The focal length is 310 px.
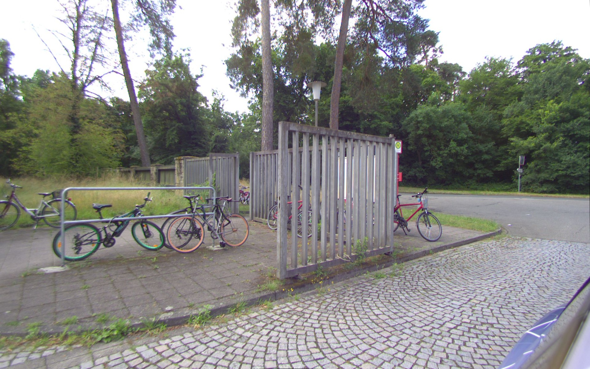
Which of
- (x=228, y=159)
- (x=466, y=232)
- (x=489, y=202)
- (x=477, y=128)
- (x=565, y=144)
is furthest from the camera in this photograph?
(x=477, y=128)

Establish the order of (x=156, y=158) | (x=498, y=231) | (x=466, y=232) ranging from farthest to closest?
(x=156, y=158) → (x=498, y=231) → (x=466, y=232)

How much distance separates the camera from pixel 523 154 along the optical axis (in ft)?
128

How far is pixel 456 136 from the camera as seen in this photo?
3776 centimetres

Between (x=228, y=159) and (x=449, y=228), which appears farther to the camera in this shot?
(x=228, y=159)

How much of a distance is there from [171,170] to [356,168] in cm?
1507

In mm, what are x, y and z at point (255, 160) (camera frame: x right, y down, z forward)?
(-1120, -600, 9562)

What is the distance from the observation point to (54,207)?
24.6 ft

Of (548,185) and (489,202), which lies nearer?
(489,202)

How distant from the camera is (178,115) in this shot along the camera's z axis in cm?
5000

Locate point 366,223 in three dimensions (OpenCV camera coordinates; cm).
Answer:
(133, 71, 535)

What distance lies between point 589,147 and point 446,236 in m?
38.5

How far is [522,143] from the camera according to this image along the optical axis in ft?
115

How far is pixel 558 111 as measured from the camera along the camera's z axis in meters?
33.8

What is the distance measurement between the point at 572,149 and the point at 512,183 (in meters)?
7.66

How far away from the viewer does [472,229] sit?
938cm

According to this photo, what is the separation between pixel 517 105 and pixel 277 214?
42839mm

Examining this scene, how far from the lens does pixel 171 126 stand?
49063mm

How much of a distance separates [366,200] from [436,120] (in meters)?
36.5

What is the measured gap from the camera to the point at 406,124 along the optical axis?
38883 millimetres

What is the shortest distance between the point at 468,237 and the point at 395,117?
37.7 meters

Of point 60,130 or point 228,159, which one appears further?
point 60,130

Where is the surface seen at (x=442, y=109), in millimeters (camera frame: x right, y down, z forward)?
(18295, -8244, 36826)
